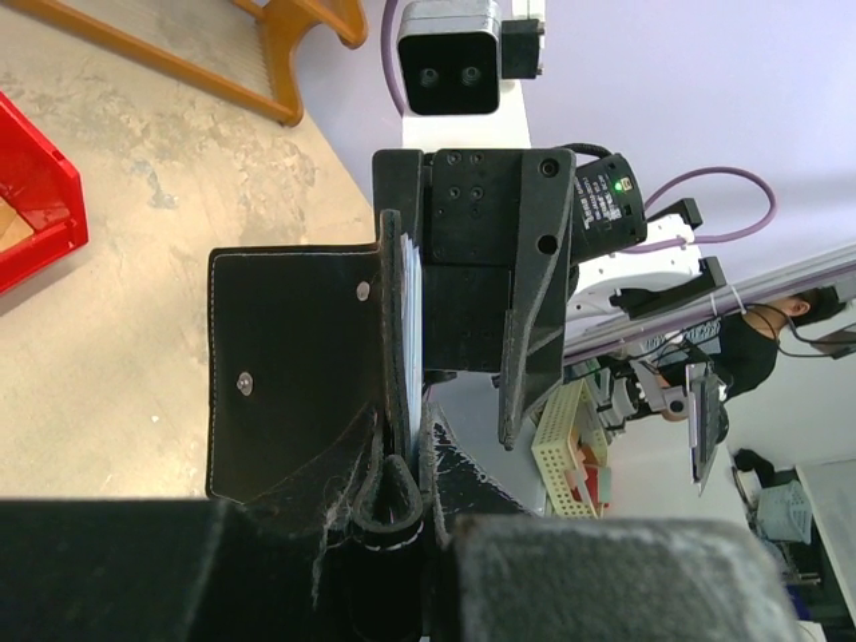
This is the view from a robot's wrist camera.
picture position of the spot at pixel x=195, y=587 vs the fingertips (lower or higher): lower
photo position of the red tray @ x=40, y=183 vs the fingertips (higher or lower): higher
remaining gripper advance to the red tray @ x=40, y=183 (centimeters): 26.8
